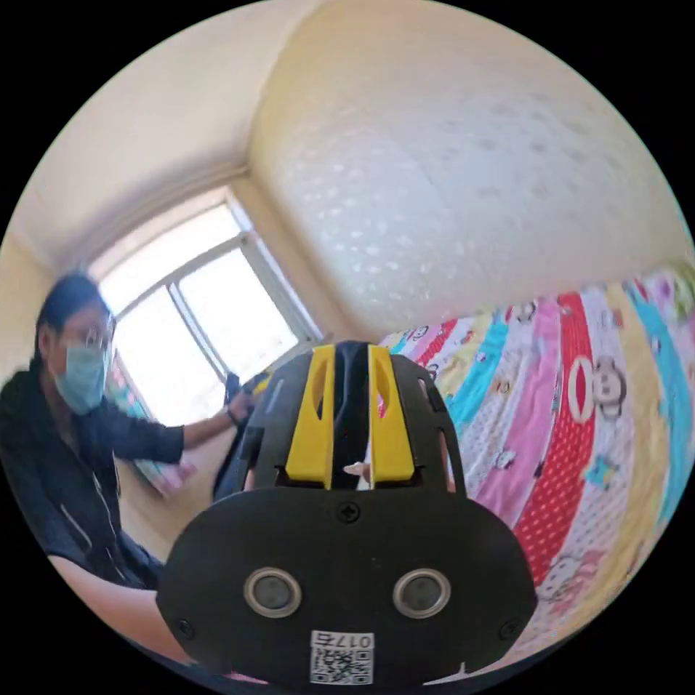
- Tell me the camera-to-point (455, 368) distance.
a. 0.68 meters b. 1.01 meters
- a. 0.68 meters
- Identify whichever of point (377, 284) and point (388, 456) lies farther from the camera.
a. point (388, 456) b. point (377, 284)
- b. point (377, 284)
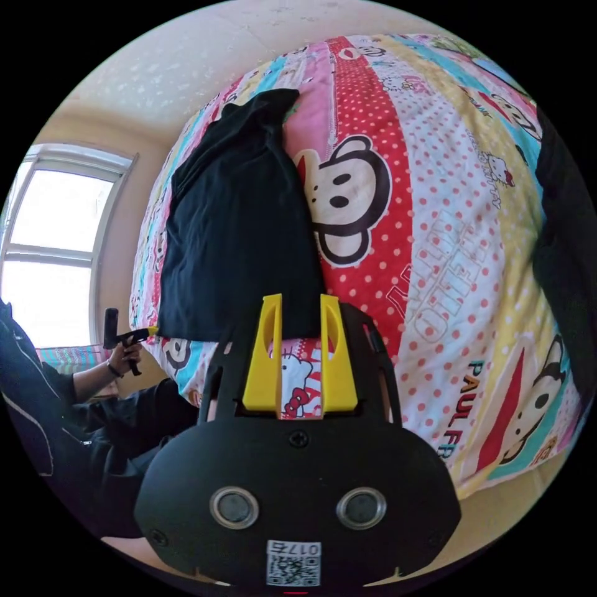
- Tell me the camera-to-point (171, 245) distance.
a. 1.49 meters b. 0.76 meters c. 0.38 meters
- c. 0.38 meters
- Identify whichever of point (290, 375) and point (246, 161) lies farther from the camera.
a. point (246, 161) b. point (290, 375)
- a. point (246, 161)
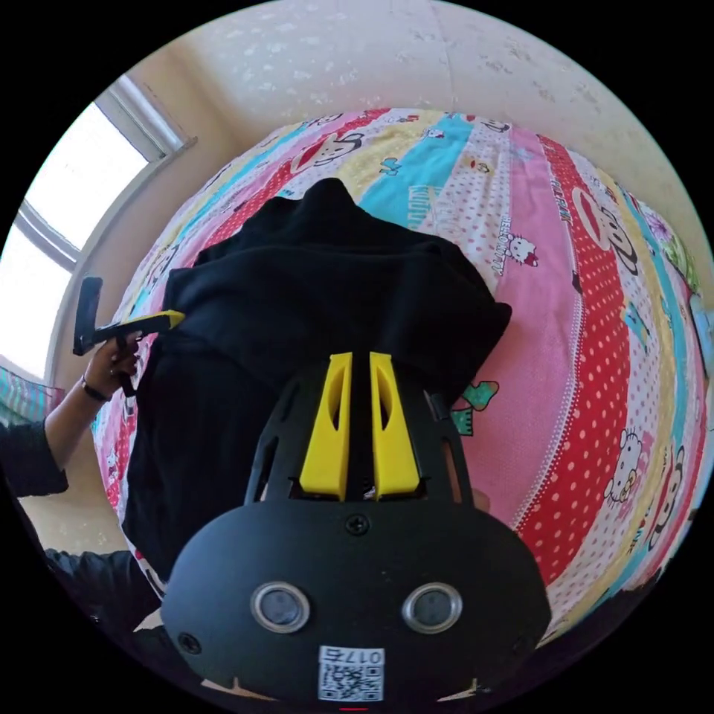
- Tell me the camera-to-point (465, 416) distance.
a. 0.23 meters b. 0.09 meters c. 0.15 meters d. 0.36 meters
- c. 0.15 meters
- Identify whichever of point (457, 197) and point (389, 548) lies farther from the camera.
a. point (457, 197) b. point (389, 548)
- a. point (457, 197)
